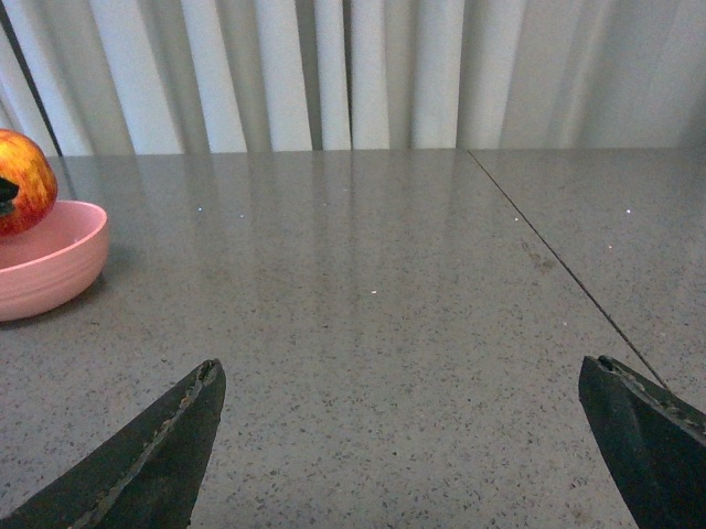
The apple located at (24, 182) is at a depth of 316 mm.
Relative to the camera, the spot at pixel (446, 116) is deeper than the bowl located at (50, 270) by 413 mm.
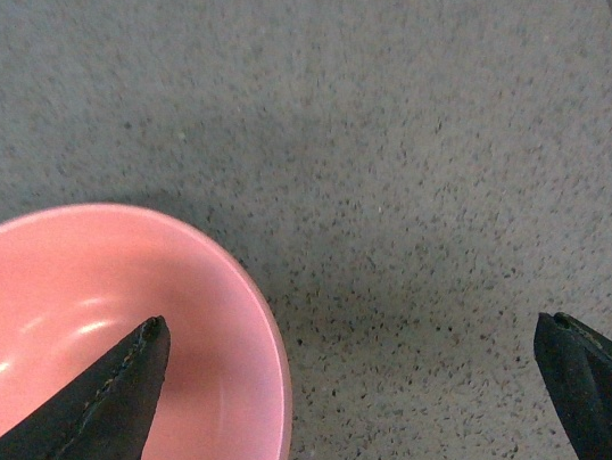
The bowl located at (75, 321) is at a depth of 187 mm.
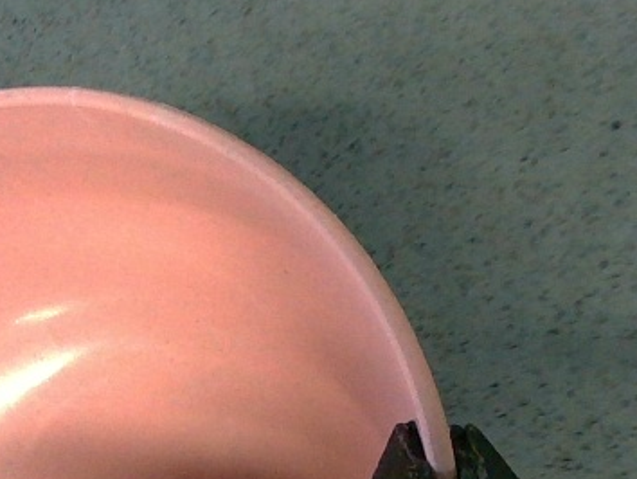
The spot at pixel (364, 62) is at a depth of 279 mm.
